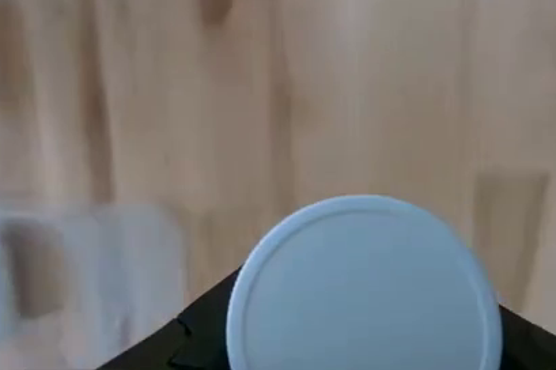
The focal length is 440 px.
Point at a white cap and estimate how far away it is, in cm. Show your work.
Position in the image: (365, 331)
Opposite edges: (227, 326), (499, 323)
Span in pixels = √((499 - 227)² + (326 - 323)²) = 272 px
Actual span ≈ 4.1 cm
Distance = focal length × actual span / span in pixels = 440 × 4.1 / 272 = 6.6 cm
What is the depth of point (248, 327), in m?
0.07
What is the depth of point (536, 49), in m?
0.18
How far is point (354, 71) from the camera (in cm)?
20.1
